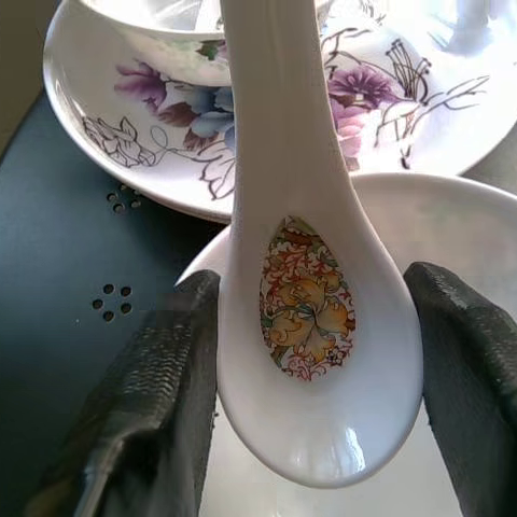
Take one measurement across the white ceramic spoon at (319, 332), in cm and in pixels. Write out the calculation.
Real span ≈ 9.1 cm
Endpoints: (319, 56), (319, 486)
Apparent span = 486 − 56 = 430 px
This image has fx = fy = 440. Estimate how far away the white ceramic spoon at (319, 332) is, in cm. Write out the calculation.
Depth = focal length × real span / apparent span = 440 × 9.1 / 430 = 9.3 cm
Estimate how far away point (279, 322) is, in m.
0.10
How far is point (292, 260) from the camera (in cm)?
10.2
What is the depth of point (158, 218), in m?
0.18
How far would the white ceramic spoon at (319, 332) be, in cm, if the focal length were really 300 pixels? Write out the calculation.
Depth = focal length × real span / apparent span = 300 × 9.1 / 430 = 6.3 cm
